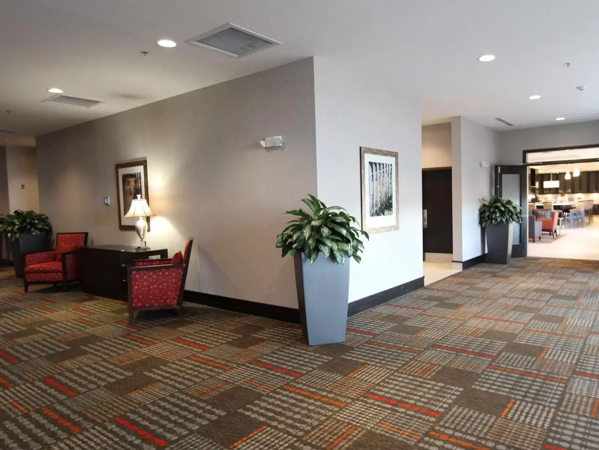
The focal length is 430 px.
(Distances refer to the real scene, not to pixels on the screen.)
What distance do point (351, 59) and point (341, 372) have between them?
3161 mm

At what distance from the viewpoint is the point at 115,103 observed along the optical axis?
6453 mm

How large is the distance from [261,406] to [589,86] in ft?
20.1

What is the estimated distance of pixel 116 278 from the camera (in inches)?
249

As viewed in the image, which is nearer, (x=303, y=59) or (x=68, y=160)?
(x=303, y=59)

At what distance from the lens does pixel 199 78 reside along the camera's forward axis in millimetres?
5174

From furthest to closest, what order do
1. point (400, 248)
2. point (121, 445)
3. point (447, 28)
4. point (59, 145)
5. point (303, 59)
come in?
1. point (59, 145)
2. point (400, 248)
3. point (303, 59)
4. point (447, 28)
5. point (121, 445)

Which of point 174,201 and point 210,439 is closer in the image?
point 210,439

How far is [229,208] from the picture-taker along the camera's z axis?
5.34 m

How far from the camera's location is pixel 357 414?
267cm

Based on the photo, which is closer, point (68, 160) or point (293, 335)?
point (293, 335)

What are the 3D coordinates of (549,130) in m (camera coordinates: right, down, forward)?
(5.51, -2.08, 8.96)

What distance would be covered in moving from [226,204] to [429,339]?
2896mm

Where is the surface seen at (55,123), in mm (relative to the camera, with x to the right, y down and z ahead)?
(-4245, -1780, 7822)

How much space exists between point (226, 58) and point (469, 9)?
2.40 m

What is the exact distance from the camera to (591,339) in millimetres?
3760

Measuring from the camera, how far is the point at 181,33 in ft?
12.5

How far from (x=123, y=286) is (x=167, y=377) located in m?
3.15

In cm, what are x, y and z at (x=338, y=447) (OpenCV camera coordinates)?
(22, 122, 233)

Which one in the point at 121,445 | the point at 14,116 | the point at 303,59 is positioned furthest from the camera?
the point at 14,116

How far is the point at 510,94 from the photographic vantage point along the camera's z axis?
611 cm

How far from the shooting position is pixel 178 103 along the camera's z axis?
5.98 meters

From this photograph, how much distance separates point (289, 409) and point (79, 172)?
6.94 m
